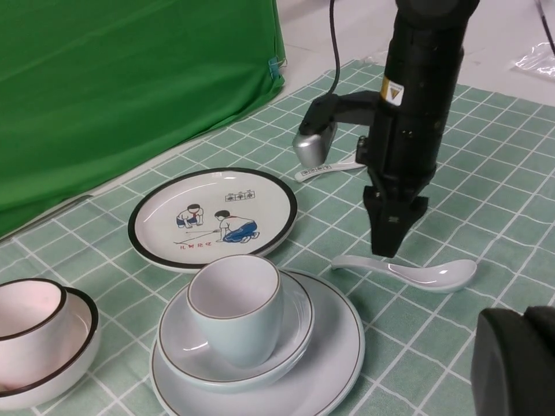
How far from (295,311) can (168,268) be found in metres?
0.160

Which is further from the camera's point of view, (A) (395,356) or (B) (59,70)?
(B) (59,70)

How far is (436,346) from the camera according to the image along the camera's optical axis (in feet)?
1.469

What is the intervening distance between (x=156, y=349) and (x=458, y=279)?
0.285m

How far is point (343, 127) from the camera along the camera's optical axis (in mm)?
794

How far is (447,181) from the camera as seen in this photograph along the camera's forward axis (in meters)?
0.653

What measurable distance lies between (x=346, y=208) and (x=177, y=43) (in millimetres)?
340

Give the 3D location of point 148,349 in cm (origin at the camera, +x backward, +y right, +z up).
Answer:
(-47.6, -11.4, -12.7)

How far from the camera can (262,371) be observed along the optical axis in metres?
0.416

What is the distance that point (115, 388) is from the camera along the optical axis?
0.446m

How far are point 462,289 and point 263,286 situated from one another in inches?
8.30

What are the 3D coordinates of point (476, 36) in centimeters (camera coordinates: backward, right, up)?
(-106.9, 41.4, 35.8)

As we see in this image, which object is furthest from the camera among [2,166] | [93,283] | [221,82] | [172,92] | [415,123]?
[221,82]

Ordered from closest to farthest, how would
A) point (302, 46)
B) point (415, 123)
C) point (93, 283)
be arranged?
point (415, 123), point (93, 283), point (302, 46)

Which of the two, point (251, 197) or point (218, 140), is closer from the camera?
point (251, 197)

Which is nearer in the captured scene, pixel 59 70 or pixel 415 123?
pixel 415 123

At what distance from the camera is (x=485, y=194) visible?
24.64 inches

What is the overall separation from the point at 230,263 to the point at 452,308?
21.5cm

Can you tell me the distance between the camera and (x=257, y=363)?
0.418 metres

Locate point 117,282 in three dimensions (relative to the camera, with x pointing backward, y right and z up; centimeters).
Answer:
(-55.3, -16.5, -7.8)

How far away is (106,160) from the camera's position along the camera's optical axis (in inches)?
28.14

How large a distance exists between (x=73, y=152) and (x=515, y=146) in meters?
0.587

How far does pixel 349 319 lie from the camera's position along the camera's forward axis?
459 millimetres
